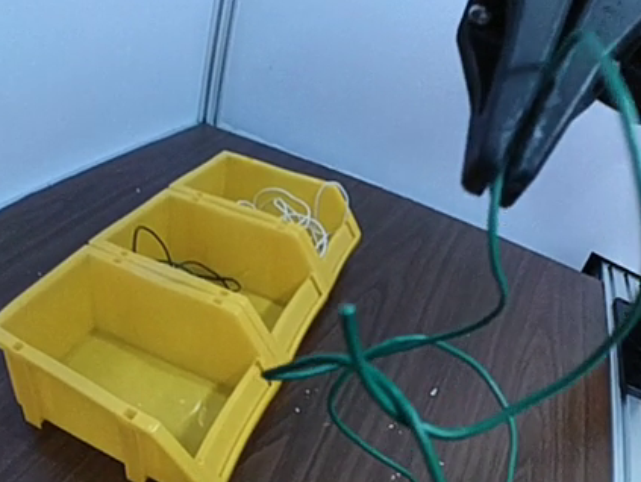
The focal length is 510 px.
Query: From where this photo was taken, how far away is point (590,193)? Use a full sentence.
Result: In camera coordinates, point (590,193) has a depth of 27.4 in.
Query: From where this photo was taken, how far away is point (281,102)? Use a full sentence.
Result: In camera coordinates, point (281,102) has a depth of 33.3 in.
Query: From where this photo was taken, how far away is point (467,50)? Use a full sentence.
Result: In camera coordinates, point (467,50) has a depth of 5.1 in.
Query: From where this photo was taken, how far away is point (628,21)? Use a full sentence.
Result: In camera coordinates, point (628,21) has a depth of 3.3 in.
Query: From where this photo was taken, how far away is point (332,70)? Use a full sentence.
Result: In camera coordinates, point (332,70) has a depth of 31.0 in.
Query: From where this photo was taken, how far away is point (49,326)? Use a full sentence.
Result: In camera coordinates, point (49,326) has a depth of 13.2 in.
